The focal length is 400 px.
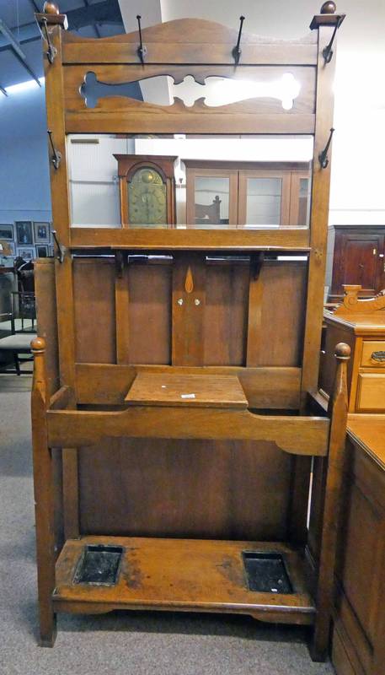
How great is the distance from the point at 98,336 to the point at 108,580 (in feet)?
2.84

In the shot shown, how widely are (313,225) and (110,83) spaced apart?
85 centimetres

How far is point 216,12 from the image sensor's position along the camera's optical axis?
263cm

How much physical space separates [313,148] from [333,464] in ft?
3.33

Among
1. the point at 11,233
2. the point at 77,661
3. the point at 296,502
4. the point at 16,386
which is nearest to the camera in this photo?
the point at 77,661

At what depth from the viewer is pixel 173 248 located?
1336 millimetres

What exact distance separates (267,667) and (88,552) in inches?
29.0

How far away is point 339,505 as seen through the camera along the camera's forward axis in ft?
4.16

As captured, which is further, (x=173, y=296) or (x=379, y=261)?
(x=379, y=261)

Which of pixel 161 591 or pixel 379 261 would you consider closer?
pixel 161 591

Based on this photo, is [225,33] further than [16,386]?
No

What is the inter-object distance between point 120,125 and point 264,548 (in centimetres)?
165

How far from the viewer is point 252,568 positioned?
4.83 ft

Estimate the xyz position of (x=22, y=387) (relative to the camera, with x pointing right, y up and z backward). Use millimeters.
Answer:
(-1764, -520, -4102)

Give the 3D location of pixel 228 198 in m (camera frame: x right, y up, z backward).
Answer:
(0.17, 0.63, -1.80)

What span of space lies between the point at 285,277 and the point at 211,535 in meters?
1.08

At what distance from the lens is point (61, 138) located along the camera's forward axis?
1.34 metres

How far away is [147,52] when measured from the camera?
1.31 meters

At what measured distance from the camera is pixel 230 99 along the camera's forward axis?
3.57 metres

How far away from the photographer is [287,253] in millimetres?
1385

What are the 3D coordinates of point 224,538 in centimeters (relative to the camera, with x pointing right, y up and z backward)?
(13, -82, -162)

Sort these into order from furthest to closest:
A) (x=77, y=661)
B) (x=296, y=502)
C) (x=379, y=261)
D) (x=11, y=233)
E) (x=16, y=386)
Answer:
(x=11, y=233) → (x=16, y=386) → (x=379, y=261) → (x=296, y=502) → (x=77, y=661)

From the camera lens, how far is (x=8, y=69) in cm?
693
